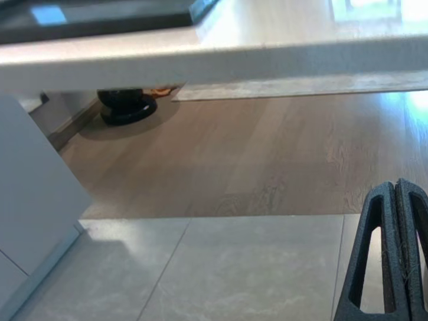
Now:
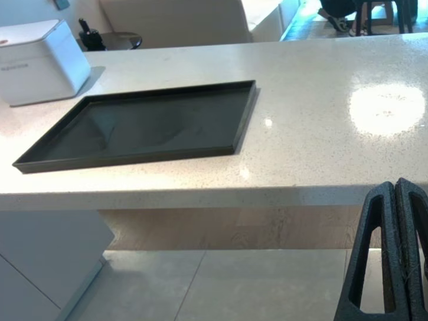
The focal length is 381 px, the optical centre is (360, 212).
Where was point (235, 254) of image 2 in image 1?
[222, 221]
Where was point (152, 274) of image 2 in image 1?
[132, 242]
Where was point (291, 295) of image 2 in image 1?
[282, 262]
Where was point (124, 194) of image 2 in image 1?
[47, 67]
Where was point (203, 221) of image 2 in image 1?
[190, 189]
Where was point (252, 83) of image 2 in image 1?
out of view
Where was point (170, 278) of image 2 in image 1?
[152, 246]
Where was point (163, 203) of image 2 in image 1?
[99, 81]
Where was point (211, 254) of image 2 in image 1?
[196, 222]
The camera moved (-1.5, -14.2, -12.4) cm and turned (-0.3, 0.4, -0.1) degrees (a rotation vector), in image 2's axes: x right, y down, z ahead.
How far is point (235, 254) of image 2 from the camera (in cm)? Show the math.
Same point in image 1: (222, 221)
Lens distortion: small
Corrected for the turn = (222, 221) rotated by (0.3, -0.4, 0.1) degrees = (219, 219)
Shift in y = 219 − 254 = -35 px
Pixels from centre = 219 − 212 = 7 px
Depth = (focal length × move down − pixels from centre × move ahead) ÷ shift = (381 × (-14.2) − 7 × (-12.4)) ÷ (-35) = (-5410.2 − (-86.8)) ÷ (-35) = -5323.4 ÷ (-35) = 152.1 cm
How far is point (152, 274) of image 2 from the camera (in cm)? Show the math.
Same point in image 1: (132, 242)
Lens distortion: small
Corrected for the turn = (132, 242) rotated by (0.3, -0.4, 0.1) degrees = (128, 240)
Shift in y = 240 − 274 = -34 px
Pixels from centre = 240 − 212 = 28 px
Depth = (focal length × move down − pixels from centre × move ahead) ÷ shift = (381 × (-14.2) − 28 × (-12.4)) ÷ (-34) = (-5410.2 − (-347.2)) ÷ (-34) = -5063 ÷ (-34) = 148.9 cm
